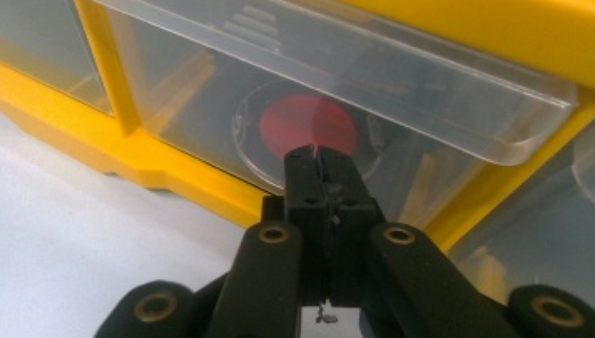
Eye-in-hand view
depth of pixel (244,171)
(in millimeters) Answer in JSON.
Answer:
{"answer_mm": 135}
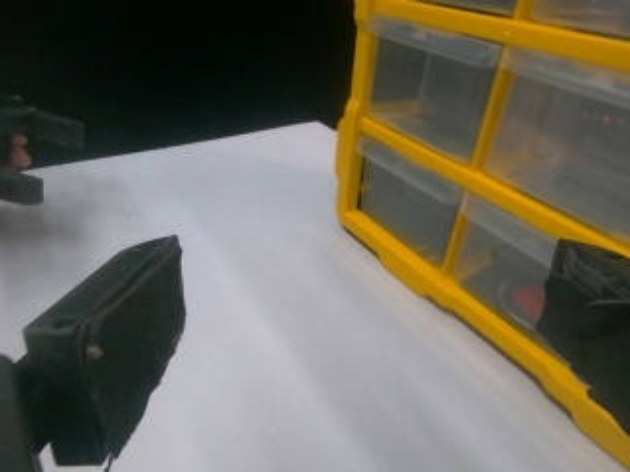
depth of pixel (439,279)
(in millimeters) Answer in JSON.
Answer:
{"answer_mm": 348}
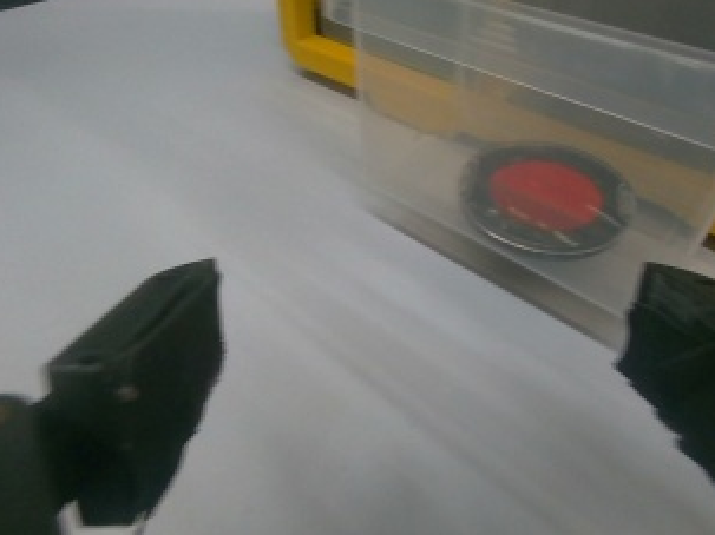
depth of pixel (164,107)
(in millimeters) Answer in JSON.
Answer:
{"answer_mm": 301}
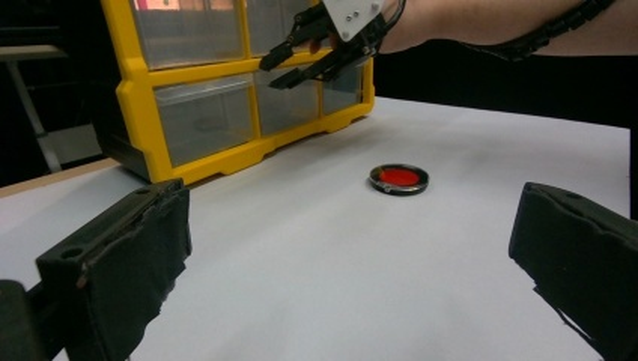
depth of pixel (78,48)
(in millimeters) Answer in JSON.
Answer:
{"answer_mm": 332}
